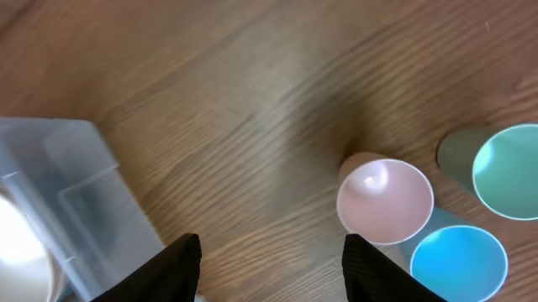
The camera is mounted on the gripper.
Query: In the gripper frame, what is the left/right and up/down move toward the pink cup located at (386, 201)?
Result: Right by 12.2 centimetres and down by 9.3 centimetres
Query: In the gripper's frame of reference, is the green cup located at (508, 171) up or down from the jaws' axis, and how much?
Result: Down by 5.7 centimetres
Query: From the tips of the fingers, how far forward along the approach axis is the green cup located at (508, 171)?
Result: 16.0 centimetres
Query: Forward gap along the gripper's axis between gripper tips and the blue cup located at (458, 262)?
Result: 11.9 centimetres
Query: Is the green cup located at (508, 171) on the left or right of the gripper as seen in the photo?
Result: Right
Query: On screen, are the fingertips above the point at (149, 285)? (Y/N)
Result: Y
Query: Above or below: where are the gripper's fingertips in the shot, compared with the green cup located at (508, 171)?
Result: Below
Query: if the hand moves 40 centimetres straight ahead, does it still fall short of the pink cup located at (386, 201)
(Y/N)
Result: N
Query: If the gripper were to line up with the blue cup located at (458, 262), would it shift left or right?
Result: Right
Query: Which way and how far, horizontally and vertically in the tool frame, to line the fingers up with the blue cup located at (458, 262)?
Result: Right by 18.2 centimetres and down by 13.3 centimetres
